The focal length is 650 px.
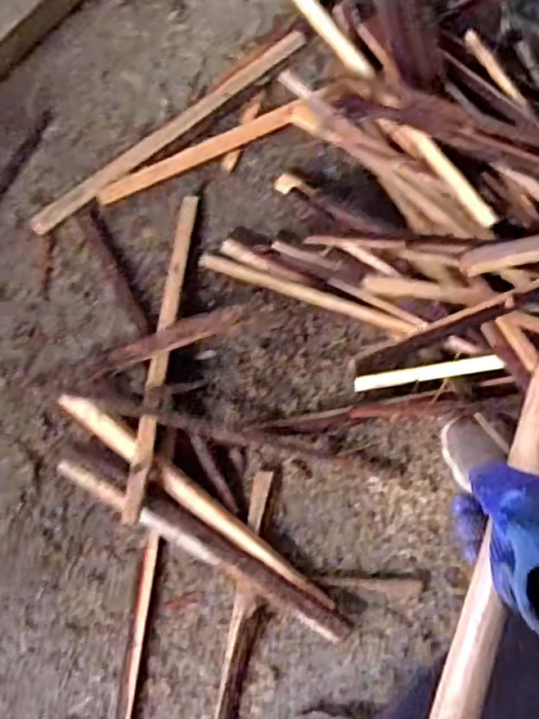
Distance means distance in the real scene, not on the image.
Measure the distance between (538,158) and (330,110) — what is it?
30.3cm

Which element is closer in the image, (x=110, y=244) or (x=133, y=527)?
(x=133, y=527)

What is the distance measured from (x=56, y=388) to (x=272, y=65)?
61.2cm

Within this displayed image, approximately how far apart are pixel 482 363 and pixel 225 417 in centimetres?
38.4

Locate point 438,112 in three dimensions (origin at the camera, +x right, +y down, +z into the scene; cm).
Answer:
(24.2, -35.0, 92.8)

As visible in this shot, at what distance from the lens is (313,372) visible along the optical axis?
0.993 m

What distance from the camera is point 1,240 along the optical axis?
1.088 metres

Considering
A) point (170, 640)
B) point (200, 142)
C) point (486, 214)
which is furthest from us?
point (200, 142)

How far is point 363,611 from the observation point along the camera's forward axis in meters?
0.940

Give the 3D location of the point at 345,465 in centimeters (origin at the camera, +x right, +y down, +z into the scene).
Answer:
(11.5, 16.1, 97.0)

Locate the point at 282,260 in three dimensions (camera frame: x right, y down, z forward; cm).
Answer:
(2.2, -14.9, 99.9)

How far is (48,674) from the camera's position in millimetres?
965

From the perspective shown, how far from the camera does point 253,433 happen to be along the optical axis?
982mm

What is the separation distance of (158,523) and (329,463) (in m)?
0.264

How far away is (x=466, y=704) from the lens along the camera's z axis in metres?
0.373

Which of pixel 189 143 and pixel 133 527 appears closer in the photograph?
pixel 133 527

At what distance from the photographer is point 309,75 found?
1.049m

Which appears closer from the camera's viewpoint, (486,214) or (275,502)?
(486,214)

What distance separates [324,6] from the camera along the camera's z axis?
3.385 feet

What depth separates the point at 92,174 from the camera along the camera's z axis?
1069 millimetres

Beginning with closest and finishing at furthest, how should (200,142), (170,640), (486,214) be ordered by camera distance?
(486,214) → (170,640) → (200,142)

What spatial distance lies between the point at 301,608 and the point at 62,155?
0.797 m

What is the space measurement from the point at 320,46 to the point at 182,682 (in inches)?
38.95
